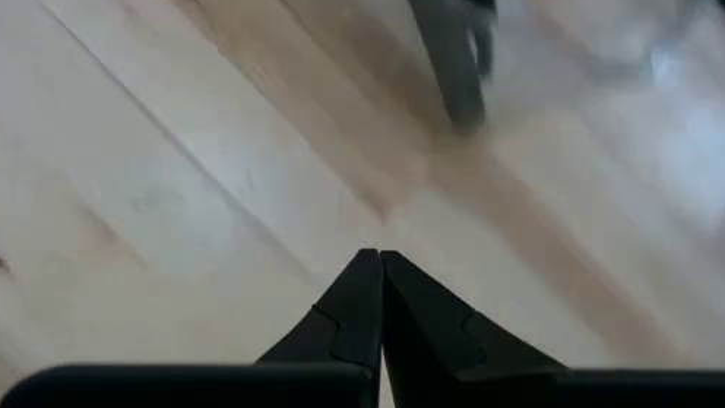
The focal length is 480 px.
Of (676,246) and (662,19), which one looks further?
(662,19)

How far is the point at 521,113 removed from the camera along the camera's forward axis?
0.949ft

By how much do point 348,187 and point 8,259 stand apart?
0.137 m

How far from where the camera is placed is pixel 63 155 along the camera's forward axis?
175 mm

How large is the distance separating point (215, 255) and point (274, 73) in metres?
0.090

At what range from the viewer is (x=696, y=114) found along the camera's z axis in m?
0.371

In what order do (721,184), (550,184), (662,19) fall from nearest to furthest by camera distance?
(550,184) → (721,184) → (662,19)

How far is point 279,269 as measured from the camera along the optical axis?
0.201m

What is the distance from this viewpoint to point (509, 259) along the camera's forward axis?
0.842 feet

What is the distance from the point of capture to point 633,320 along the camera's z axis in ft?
0.933

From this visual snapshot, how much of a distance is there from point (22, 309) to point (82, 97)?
0.083 m

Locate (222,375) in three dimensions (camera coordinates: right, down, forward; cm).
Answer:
(-1.0, 1.3, 3.5)

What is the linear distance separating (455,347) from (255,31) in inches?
7.90

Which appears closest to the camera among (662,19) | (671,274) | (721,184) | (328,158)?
(328,158)

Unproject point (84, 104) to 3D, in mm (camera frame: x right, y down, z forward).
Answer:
(-111, -40, 183)

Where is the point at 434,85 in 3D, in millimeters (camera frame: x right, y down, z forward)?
(40, -66, 265)

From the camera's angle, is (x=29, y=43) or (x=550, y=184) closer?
(x=29, y=43)

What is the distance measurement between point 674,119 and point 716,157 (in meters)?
0.046

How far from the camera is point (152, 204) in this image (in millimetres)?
185

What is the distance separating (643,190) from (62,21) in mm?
341

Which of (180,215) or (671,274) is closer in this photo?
(180,215)

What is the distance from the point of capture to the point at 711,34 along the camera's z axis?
413 millimetres

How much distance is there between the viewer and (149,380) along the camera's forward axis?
0.113 feet
